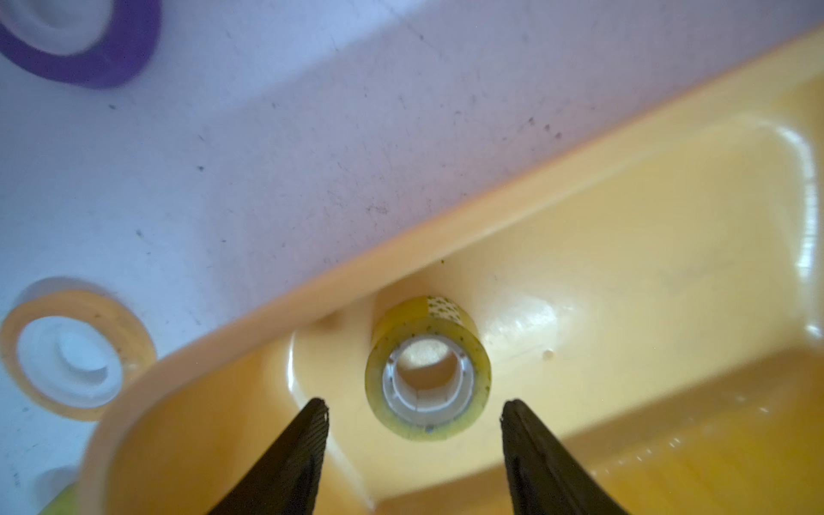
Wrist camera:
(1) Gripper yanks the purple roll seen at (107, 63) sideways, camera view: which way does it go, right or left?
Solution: right
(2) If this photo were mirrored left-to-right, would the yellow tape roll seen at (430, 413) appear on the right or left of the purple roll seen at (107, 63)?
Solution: left
